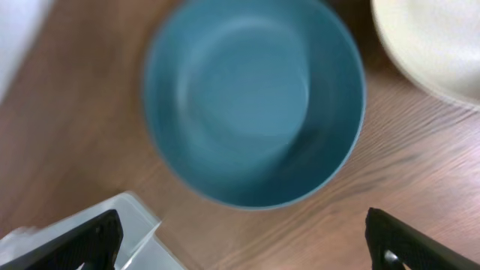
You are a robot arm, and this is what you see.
Input: If I wanted my jaws lined up with the white bowl at <427, 28>, how far would I slide sideways? Round it.
Output: 16 centimeters to the right
Input: If I want the jaws centered on the white bowl at <427, 28> vertically in the wrist view, how far up or down do I go? Round it.
Output: 7 centimeters up
Input: For the TCP to reach the blue plate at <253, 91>, what translation is needed in the TCP frame? Round it.
Output: 2 centimeters to the right, then 1 centimeter up, then 18 centimeters forward
